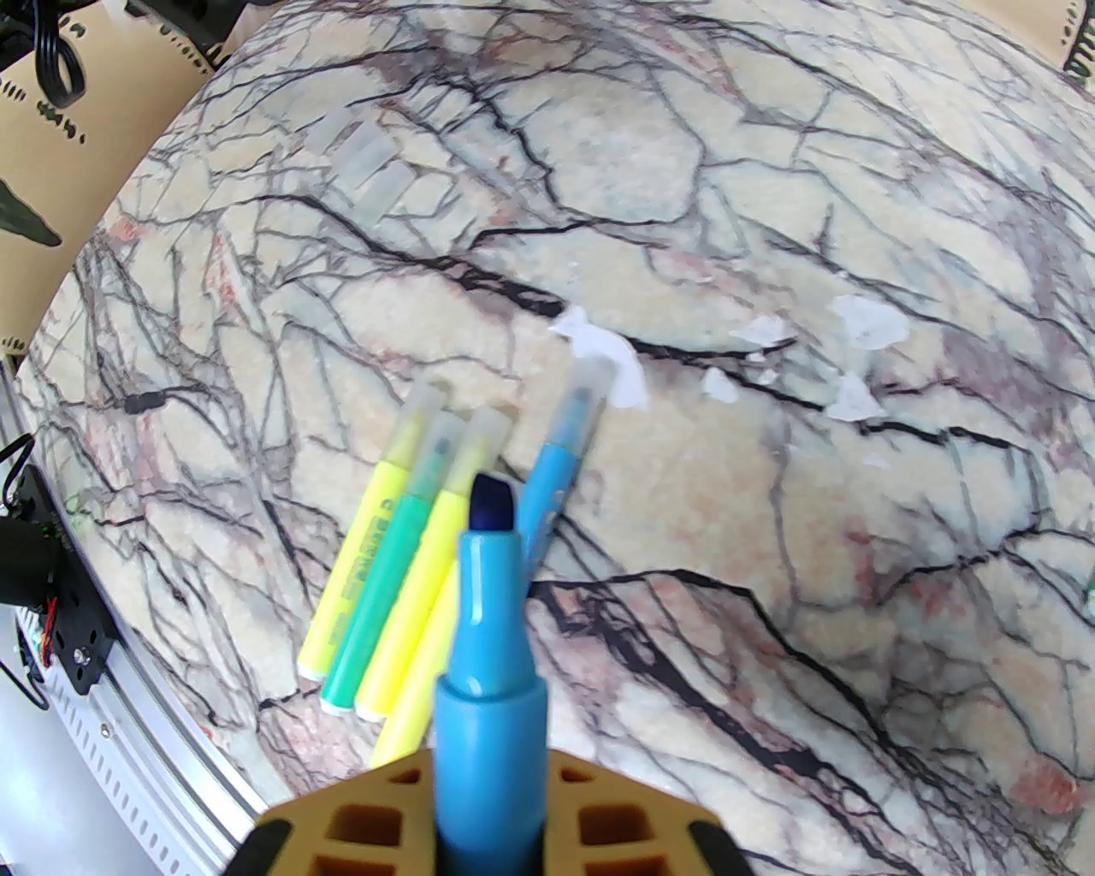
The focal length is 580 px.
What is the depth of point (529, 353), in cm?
23.5
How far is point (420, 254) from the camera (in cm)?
26.7
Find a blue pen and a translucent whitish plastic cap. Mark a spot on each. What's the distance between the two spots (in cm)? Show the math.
Blue pen: at (549, 485), depth ≈ 20.5 cm
Translucent whitish plastic cap: at (488, 430), depth ≈ 22.2 cm
Difference in the image plane ≈ 2.9 cm
Depth difference = 22.2 - 20.5 = 1.7 cm
Total distance = sqrt(difference in the image plane^2 + depth difference^2) = sqrt(2.9^2 + 1.7^2) = 3.4 cm
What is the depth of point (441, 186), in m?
0.276
